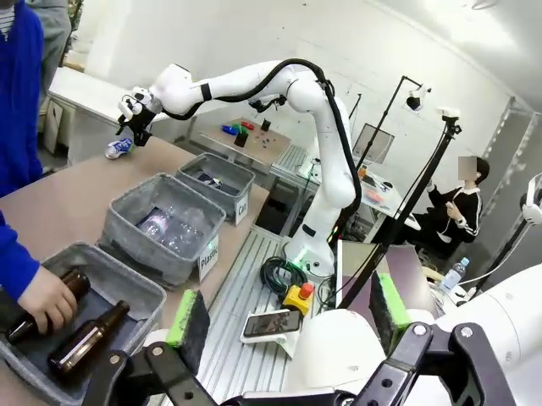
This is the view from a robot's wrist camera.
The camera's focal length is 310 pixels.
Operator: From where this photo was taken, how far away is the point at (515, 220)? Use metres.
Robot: 2.278 m.
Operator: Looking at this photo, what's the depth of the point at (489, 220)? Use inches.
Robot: 105.6 in.
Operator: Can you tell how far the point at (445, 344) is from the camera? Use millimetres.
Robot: 88 mm.
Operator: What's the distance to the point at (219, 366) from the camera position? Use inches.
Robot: 25.2 in.
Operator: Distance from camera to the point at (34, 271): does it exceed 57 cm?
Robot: Nope.
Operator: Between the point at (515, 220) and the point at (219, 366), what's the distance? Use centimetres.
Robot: 296.4 cm.
